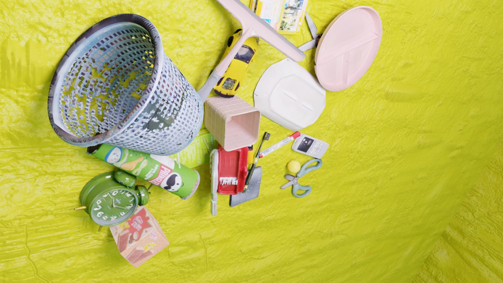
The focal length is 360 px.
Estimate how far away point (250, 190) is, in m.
1.034
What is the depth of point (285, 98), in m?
0.943
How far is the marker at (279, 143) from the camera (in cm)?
103.2
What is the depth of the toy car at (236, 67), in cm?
77.8
